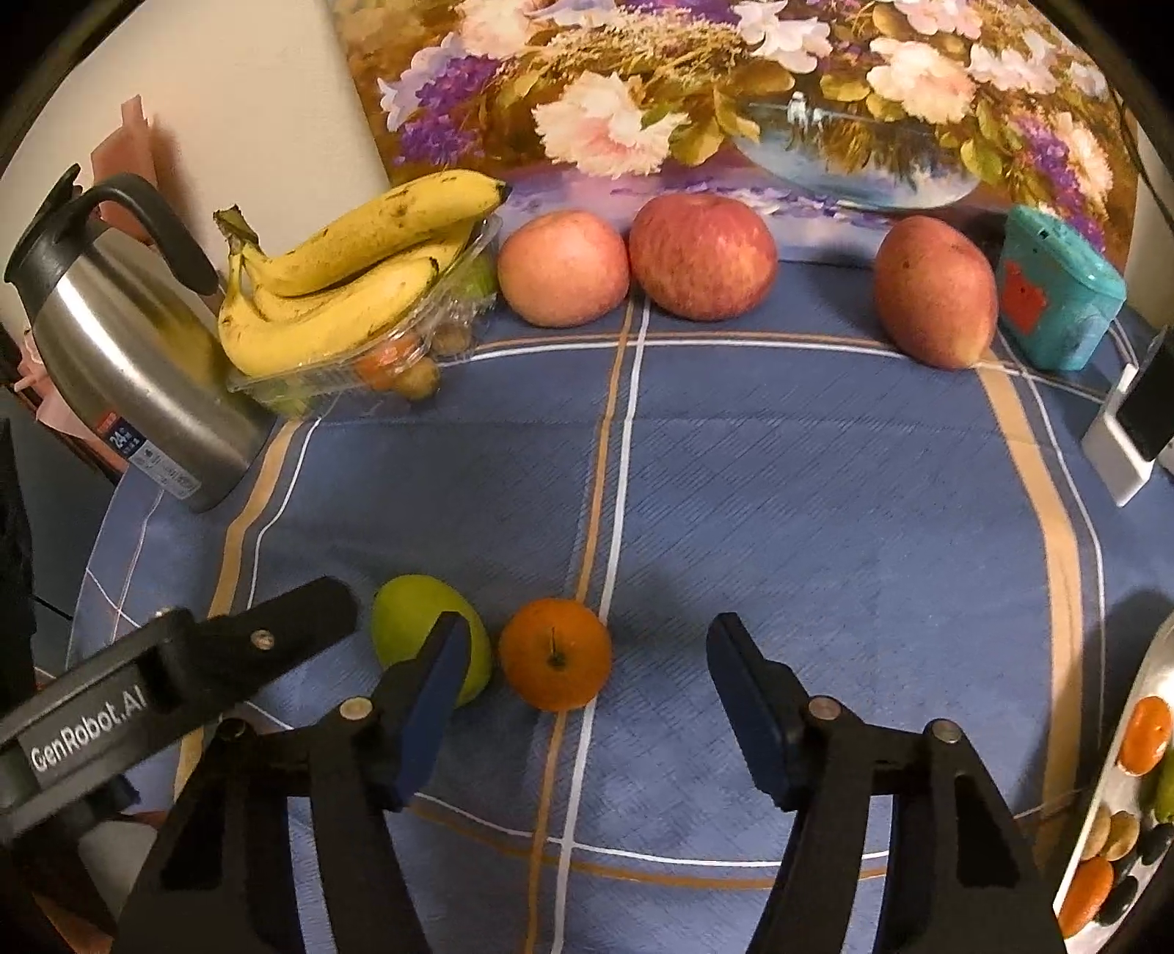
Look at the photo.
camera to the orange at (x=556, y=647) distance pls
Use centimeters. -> ~13.1 centimeters
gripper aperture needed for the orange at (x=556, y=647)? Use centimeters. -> ~3.7 centimeters
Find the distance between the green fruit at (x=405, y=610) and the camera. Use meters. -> ~0.140 meters
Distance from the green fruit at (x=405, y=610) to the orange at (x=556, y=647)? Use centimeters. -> ~5.3 centimeters
